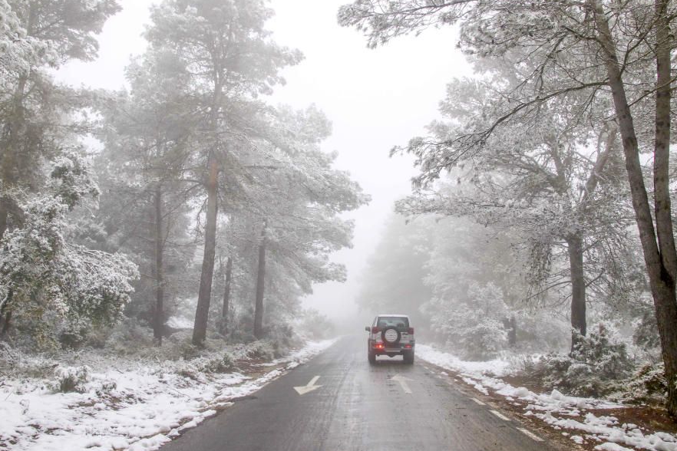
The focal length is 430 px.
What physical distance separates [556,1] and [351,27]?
138 inches

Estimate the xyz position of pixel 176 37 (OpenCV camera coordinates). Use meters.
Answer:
(-5.82, -6.75, 15.32)

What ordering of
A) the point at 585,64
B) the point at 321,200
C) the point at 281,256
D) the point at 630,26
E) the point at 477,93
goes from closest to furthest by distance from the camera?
the point at 630,26
the point at 585,64
the point at 477,93
the point at 321,200
the point at 281,256

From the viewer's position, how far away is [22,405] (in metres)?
6.33

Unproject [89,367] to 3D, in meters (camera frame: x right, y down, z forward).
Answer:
(-5.54, 3.14, 9.46)

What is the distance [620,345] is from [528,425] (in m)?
5.08

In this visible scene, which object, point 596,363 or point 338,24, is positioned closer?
point 338,24

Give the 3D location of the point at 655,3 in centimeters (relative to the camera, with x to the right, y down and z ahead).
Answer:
(431, -302, 595)

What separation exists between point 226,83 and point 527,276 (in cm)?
1264

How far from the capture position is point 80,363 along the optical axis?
10.4 m

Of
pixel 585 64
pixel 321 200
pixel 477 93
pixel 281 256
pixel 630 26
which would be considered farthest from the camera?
pixel 281 256

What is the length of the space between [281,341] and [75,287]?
14921 mm

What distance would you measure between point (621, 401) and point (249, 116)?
13.7 meters

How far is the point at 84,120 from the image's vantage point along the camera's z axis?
1309cm

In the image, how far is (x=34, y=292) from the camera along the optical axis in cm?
854

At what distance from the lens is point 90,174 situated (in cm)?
982

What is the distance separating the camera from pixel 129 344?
15.7 m

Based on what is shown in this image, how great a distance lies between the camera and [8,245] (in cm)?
840

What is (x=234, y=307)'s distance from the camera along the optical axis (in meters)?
27.4

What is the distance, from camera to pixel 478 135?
8.21 meters

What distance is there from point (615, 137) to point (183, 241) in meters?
19.9

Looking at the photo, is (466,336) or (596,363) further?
(466,336)
